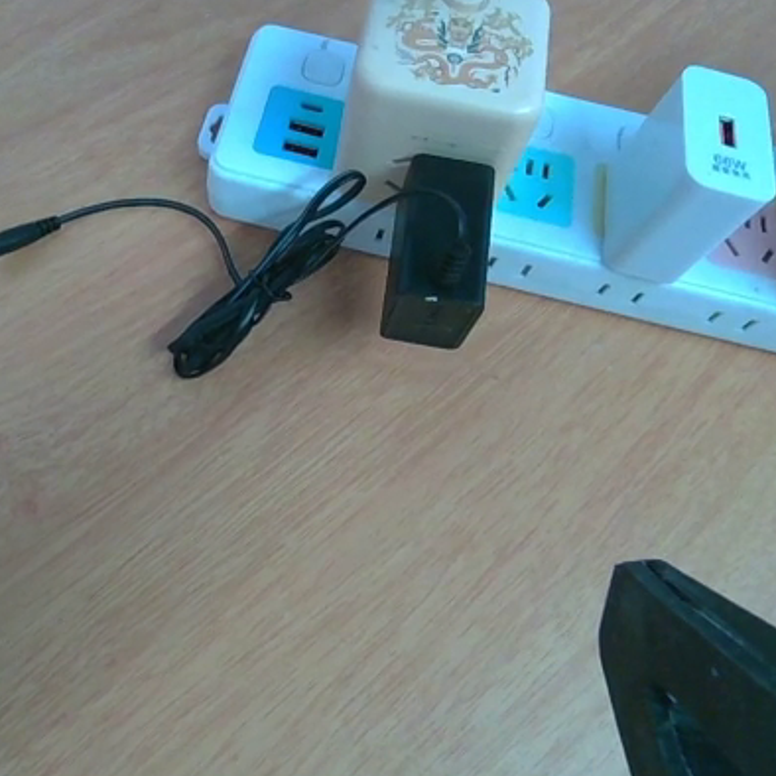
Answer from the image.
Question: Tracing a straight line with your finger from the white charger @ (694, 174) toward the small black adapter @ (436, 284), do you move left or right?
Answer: left

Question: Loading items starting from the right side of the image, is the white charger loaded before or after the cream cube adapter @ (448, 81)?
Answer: before

